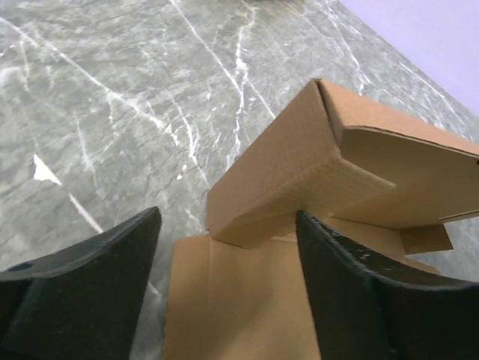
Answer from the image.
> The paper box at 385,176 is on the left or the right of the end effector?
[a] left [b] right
[b]
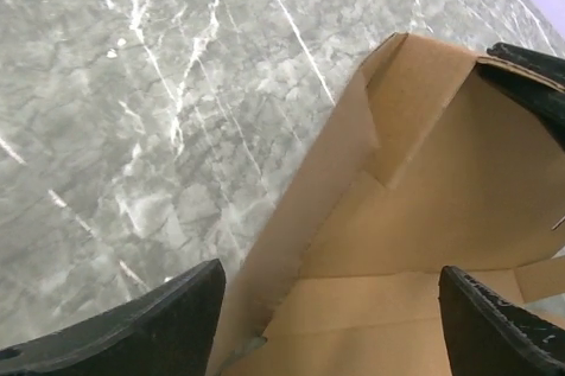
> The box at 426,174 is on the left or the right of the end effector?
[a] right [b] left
[a]
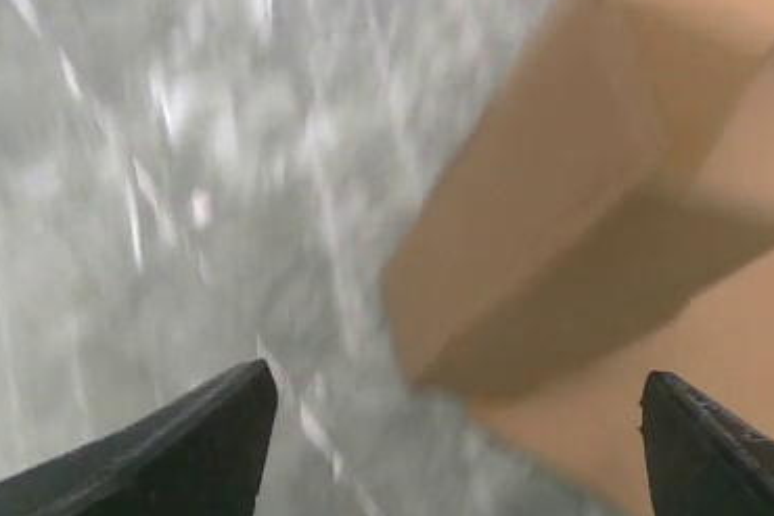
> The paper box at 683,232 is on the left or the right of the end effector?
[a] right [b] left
[a]
